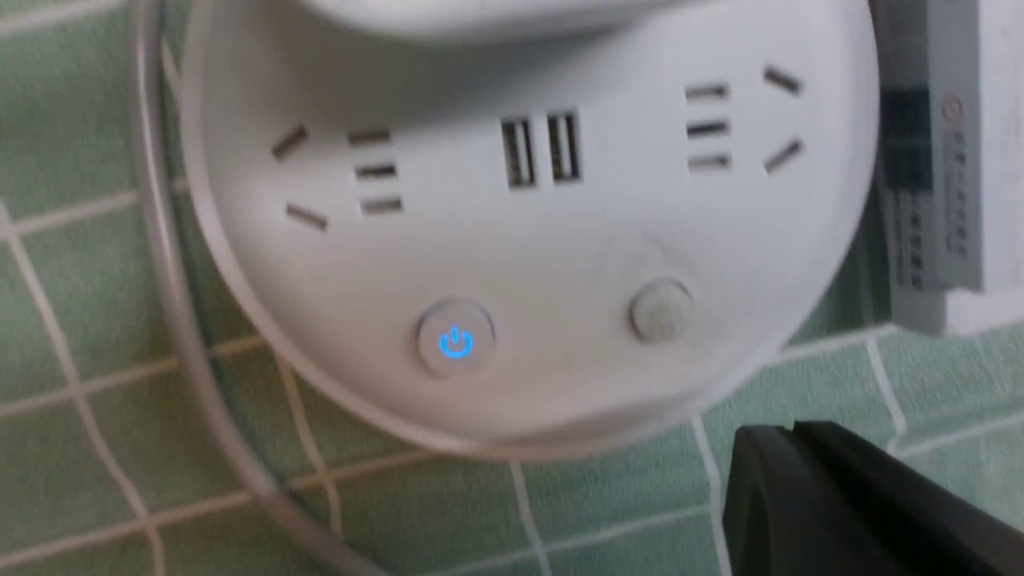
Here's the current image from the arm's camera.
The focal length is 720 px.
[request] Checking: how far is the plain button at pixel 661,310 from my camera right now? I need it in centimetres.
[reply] 14.6 cm.
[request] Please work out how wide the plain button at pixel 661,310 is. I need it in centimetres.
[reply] 1.3 cm.
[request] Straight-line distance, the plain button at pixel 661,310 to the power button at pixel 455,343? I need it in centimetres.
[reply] 4.2 cm.
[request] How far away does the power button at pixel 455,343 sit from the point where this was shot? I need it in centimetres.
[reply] 14.3 cm.
